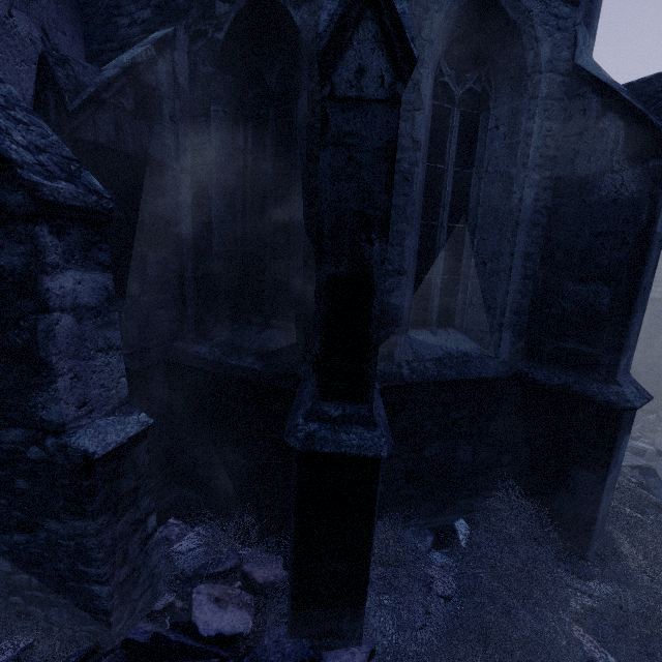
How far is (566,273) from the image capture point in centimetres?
384

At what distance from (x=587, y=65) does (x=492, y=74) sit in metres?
0.98

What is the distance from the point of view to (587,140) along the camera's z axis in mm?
3588

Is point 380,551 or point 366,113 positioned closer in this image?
point 366,113

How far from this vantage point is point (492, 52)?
3725 mm

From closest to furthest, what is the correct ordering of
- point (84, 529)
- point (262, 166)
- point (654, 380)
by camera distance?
point (84, 529)
point (262, 166)
point (654, 380)

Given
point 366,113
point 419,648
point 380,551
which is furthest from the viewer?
point 380,551

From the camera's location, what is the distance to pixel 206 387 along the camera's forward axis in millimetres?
4066

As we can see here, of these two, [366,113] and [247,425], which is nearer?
[366,113]

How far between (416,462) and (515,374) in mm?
1693

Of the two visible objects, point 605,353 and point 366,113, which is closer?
point 366,113

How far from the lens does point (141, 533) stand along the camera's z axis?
3033 mm

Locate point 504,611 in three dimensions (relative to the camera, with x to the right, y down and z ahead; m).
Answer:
(1.71, 2.77, 3.27)

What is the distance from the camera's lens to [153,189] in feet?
12.8

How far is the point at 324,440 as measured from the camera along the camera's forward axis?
240 cm

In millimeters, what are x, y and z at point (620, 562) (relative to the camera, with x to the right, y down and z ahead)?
(3383, 2705, 3873)

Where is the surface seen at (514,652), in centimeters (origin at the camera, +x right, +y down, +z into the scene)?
(161, 282, 291)

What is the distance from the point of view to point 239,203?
14.3ft

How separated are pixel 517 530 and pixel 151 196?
5.98 metres

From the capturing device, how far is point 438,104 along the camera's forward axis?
381 cm

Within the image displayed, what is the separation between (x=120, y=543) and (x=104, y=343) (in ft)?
5.59

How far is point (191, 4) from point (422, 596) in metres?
7.01

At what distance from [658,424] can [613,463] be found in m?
6.37
